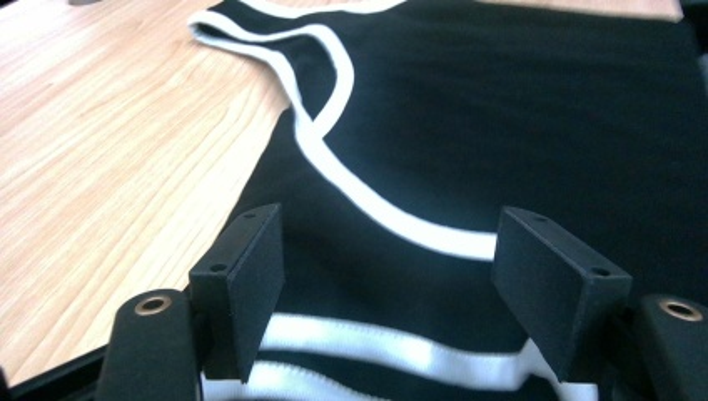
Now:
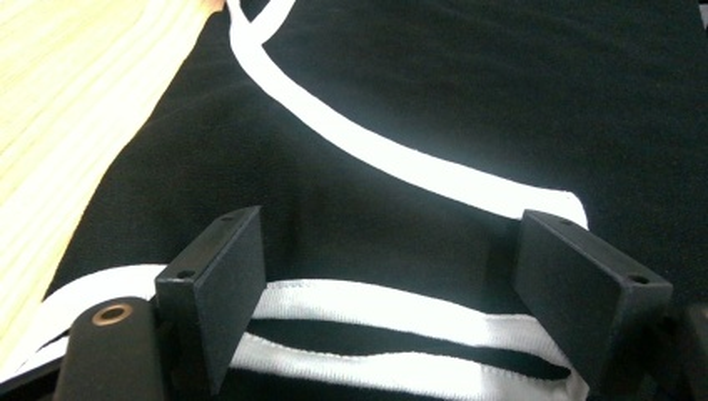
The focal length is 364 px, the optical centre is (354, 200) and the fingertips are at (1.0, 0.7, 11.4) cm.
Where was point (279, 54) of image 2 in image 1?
[336, 145]
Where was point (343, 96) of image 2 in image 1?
[388, 179]
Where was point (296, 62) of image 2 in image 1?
[350, 151]
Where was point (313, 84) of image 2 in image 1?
[363, 170]
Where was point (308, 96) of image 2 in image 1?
[358, 180]
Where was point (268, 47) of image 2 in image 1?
[327, 140]
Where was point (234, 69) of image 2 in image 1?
[299, 159]
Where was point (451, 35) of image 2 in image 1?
[483, 124]
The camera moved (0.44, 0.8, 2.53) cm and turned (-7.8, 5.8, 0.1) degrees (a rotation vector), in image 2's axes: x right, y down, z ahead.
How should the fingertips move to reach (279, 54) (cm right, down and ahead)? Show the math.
In image 1: (336, 145)
Lens distortion: small
With the camera's turn undone = (336, 145) rotated by (7.8, -5.8, -0.1) degrees = (297, 92)
Disparity in y = 92 - 54 = 38 px
Pixels from centre = 92 - 200 = -108 px
Depth = (focal length × move down - pixels from centre × move ahead) / disparity = (364 × 0.8 - (-108) × 2.53) / 38 = (291.2 - (-273.24)) / 38 = 564.44 / 38 = 14.9 cm
Right of the camera = (x - centre x) × depth / focal length = (279 - 354) × 14.9 / 364 = -3.1 cm
Down from the camera = (y - centre y) × depth / focal length = (54 - 200) × 14.9 / 364 = -6.0 cm
Offset = (right, down, depth) - fingertips = (-3.1, -6.0, 14.9) - (1.0, 0.7, 11.4) = (-4.1, -6.7, 3.5) cm
Is that point where the fingertips would close? no
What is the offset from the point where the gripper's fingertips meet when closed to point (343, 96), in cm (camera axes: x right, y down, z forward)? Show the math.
In image 1: (388, 179)
Lens distortion: small
With the camera's turn undone = (388, 179) rotated by (7.8, -5.8, -0.1) degrees = (351, 129)
Disparity in y = 129 - 96 = 33 px
Pixels from centre = 129 - 200 = -71 px
Depth = (focal length × move down - pixels from centre × move ahead) / disparity = (364 × 0.8 - (-71) × 2.53) / 33 = (291.2 - (-179.63)) / 33 = 470.83 / 33 = 14.3 cm
Right of the camera = (x - centre x) × depth / focal length = (343 - 354) × 14.3 / 364 = -0.4 cm
Down from the camera = (y - centre y) × depth / focal length = (96 - 200) × 14.3 / 364 = -4.1 cm
Offset = (right, down, depth) - fingertips = (-0.4, -4.1, 14.3) - (1.0, 0.7, 11.4) = (-1.4, -4.8, 2.9) cm
Is that point where the fingertips would close? no
